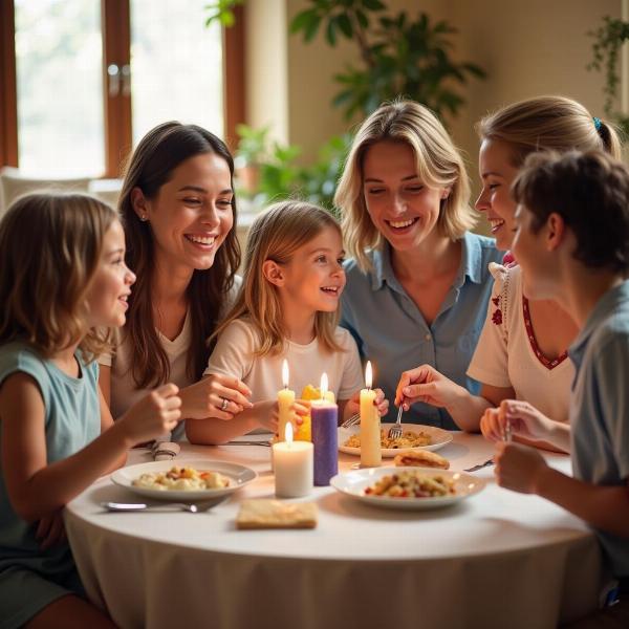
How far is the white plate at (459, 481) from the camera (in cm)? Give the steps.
Edge pixels: (330, 482), (485, 487)
True span ≈ 29.0 cm
Span in pixels = sqrt((485 - 330)^2 + (487 - 482)^2) = 155 px
Focal length ≈ 940 px
Distance = focal length * true span / span in pixels = 940 * 29.0 / 155 = 175.9 cm
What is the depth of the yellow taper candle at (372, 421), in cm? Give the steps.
Edge pixels: (368, 361), (371, 467)
True span ≈ 22.5 cm
Span in pixels = sqrt((371 - 368)^2 + (467 - 361)^2) = 106 px
Distance = focal length * true span / span in pixels = 940 * 22.5 / 106 = 199.5 cm
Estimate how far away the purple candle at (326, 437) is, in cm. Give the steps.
Edge pixels: (324, 373), (324, 486)
True span ≈ 22.3 cm
Span in pixels = 486 - 373 = 113 px
Distance = focal length * true span / span in pixels = 940 * 22.3 / 113 = 185.5 cm
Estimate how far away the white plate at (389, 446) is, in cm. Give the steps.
Edge pixels: (338, 440), (452, 440)
True span ≈ 27.3 cm
Span in pixels = 452 - 338 = 114 px
Distance = focal length * true span / span in pixels = 940 * 27.3 / 114 = 225.1 cm
